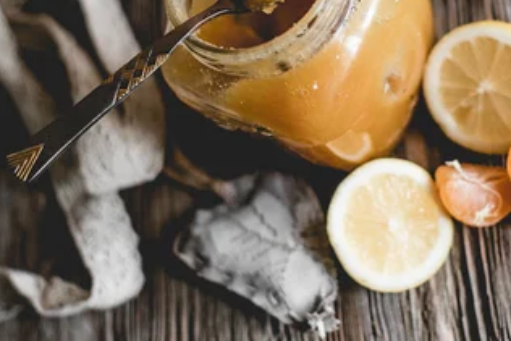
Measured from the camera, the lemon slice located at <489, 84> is 50.3 cm away.
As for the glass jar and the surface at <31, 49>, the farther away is the surface at <31, 49>.
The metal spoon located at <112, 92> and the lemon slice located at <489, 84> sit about 15.7 cm from each other.
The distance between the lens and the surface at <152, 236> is 53.9 cm.
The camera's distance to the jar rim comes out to 43.3 cm.
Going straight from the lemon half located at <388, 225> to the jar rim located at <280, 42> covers 10.9 cm.
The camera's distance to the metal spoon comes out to 44.1 cm.
